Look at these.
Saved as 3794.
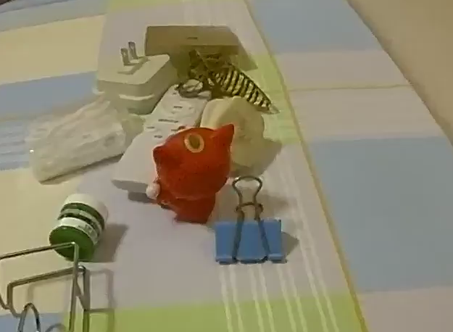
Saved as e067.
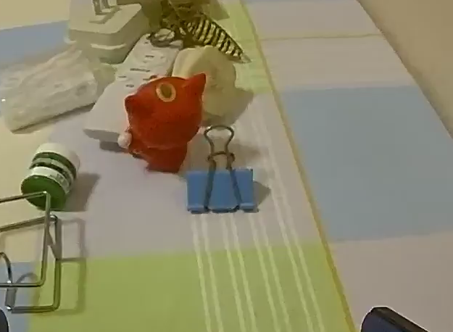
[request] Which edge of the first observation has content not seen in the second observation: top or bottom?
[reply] top
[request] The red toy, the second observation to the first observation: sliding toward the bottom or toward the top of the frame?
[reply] toward the bottom
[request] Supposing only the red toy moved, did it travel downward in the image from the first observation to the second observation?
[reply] no
